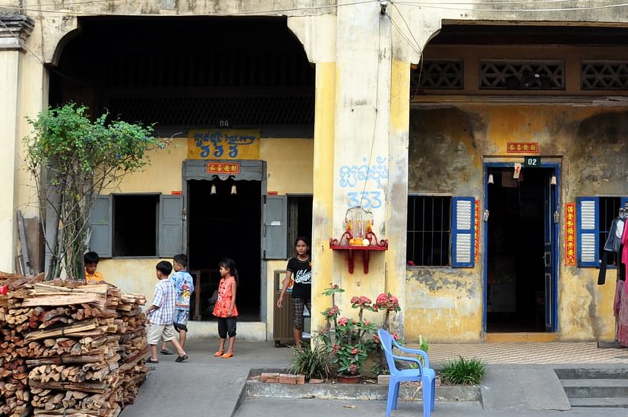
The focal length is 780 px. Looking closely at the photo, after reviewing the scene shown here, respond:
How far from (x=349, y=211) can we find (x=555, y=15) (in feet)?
12.0

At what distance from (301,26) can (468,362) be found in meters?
4.72

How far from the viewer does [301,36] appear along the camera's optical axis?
33.1ft

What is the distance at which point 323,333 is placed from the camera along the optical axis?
9656 mm

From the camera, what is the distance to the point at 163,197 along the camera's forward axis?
12.6 meters

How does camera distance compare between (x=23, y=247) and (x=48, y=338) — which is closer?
(x=48, y=338)

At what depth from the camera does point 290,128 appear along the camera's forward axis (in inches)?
486

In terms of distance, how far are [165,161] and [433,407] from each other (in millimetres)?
6154

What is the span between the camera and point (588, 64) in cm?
1222

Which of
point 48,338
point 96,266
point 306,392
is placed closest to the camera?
point 48,338

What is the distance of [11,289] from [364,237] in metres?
4.00

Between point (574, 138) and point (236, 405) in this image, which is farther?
point (574, 138)

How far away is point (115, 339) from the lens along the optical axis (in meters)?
8.00

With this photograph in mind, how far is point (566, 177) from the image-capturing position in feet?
40.0

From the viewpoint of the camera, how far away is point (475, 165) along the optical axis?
12.3 meters

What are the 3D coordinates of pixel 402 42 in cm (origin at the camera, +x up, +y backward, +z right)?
(210, -993, 113)

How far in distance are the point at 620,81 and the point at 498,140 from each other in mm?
2127

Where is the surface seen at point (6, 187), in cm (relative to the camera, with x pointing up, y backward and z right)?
(26, -1013, -387)

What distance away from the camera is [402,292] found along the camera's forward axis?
9747mm

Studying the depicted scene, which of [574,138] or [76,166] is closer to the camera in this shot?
[76,166]

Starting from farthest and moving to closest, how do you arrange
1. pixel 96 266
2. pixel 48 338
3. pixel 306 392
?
1. pixel 96 266
2. pixel 306 392
3. pixel 48 338

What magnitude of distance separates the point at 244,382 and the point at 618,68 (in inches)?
303

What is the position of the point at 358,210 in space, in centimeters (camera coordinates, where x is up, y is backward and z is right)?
(-3, -970, 56)
